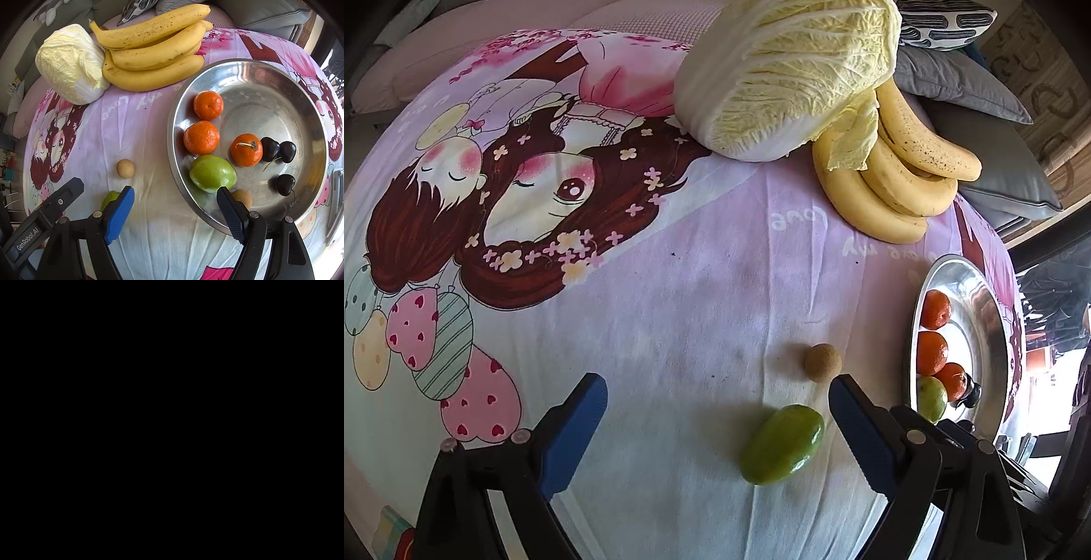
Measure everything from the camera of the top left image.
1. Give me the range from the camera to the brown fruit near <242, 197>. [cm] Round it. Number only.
12
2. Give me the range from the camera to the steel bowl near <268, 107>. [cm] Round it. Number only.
15
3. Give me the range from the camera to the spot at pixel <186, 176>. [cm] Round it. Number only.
14
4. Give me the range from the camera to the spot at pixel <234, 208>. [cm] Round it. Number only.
8
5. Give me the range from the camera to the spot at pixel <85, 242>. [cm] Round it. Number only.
16
